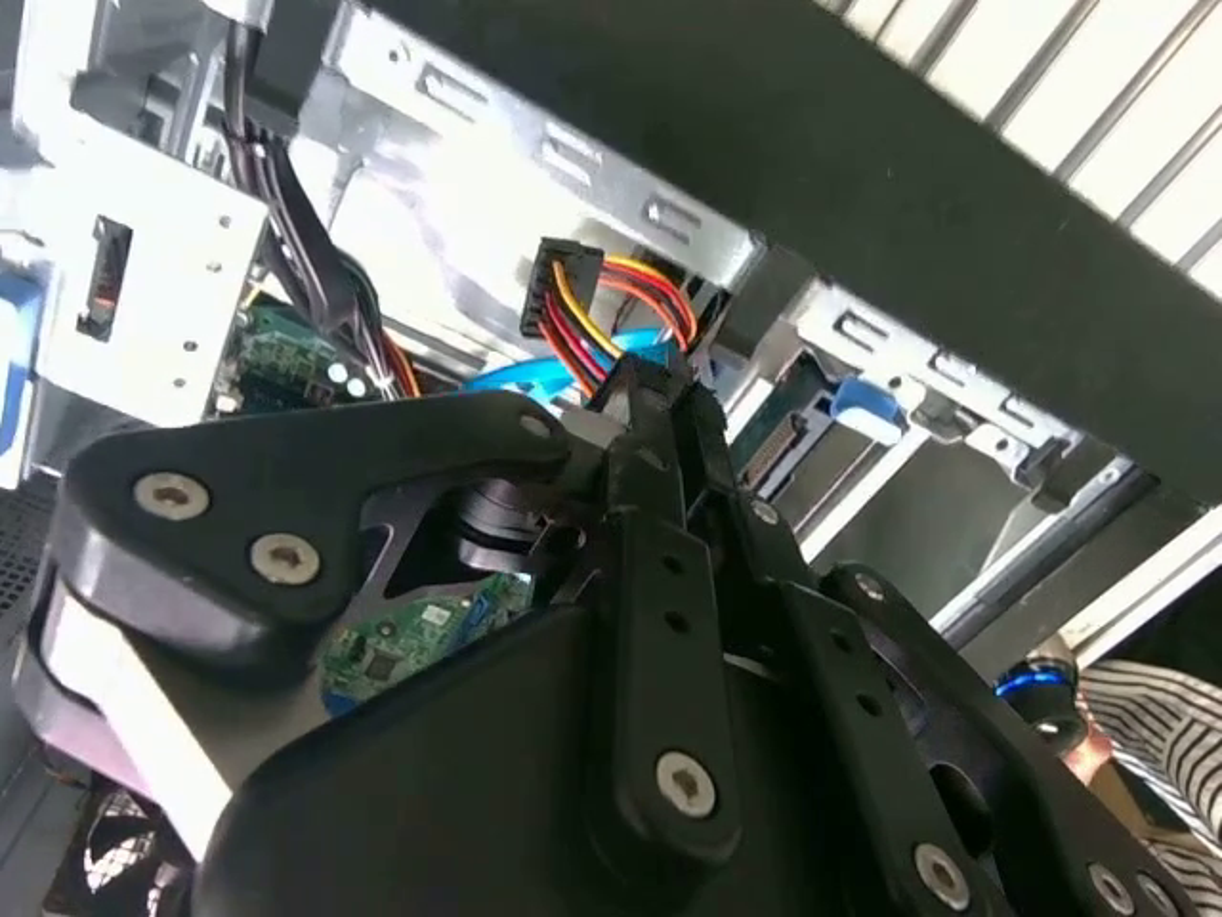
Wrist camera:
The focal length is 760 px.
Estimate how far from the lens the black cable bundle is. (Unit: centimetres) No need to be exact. It's roughly 19 centimeters from the lens.
